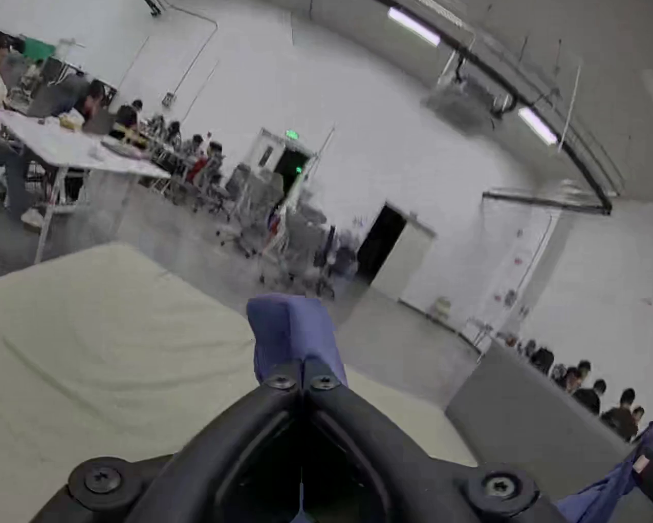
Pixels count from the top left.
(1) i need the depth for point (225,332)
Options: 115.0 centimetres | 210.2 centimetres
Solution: 115.0 centimetres
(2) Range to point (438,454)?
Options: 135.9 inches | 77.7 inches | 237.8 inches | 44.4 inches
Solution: 44.4 inches
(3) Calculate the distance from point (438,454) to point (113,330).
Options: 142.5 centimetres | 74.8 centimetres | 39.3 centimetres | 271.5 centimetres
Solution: 142.5 centimetres
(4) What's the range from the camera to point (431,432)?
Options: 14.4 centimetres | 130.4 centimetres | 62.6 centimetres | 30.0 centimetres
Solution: 130.4 centimetres
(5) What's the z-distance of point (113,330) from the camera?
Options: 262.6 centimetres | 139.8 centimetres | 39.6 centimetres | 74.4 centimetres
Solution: 74.4 centimetres
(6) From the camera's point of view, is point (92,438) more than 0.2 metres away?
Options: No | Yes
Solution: Yes
